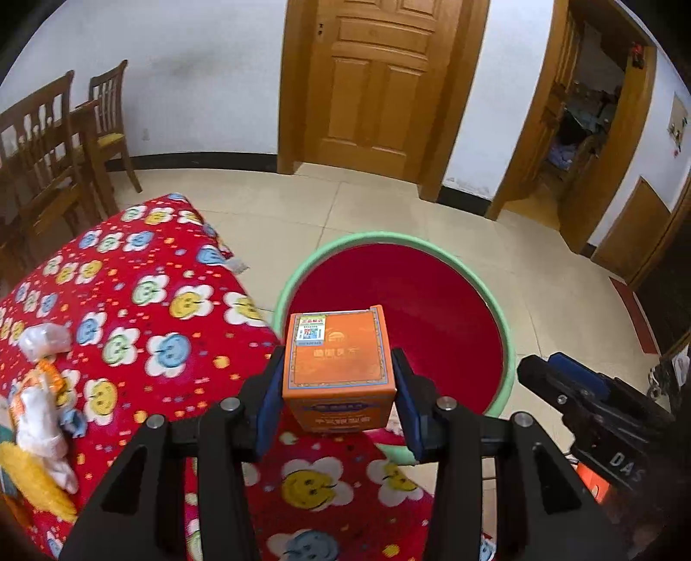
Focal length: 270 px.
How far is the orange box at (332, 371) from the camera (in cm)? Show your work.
Real span ≈ 4.2 cm
Endpoints: (282, 377), (392, 366)
Span in pixels = √((392 - 282)² + (377 - 366)²) = 111 px
Distance = focal length × real span / span in pixels = 270 × 4.2 / 111 = 10.2 cm
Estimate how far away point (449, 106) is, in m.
1.057
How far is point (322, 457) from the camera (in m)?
0.129
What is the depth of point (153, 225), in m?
0.249
